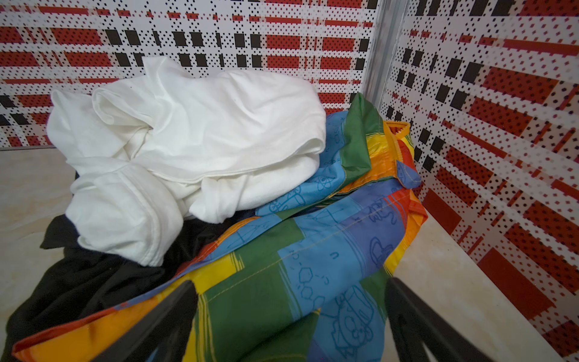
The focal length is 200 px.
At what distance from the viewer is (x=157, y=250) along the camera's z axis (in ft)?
0.434

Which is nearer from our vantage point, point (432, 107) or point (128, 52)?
point (432, 107)

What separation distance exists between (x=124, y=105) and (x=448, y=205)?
433mm

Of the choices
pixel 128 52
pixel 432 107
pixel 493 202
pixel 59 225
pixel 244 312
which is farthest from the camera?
pixel 128 52

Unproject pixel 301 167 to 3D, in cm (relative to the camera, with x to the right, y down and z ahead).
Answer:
(0.7, -0.7, 17.3)

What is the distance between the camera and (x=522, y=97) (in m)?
0.221

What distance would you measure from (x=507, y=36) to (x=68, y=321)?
45.2 cm

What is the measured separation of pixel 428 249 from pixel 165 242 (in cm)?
27.4

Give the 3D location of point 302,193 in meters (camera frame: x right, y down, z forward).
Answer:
(0.008, 0.014, 0.177)

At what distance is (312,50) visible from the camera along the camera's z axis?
421 mm

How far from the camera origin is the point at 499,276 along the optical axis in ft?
0.839

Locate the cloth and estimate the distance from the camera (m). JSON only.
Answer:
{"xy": [282, 250], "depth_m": 0.145}

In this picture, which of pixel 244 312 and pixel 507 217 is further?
pixel 507 217

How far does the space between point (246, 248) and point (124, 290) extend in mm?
75

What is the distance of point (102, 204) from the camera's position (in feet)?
0.435

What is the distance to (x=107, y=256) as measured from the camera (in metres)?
0.147

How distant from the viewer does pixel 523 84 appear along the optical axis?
0.219 meters

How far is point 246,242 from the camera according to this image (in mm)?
148
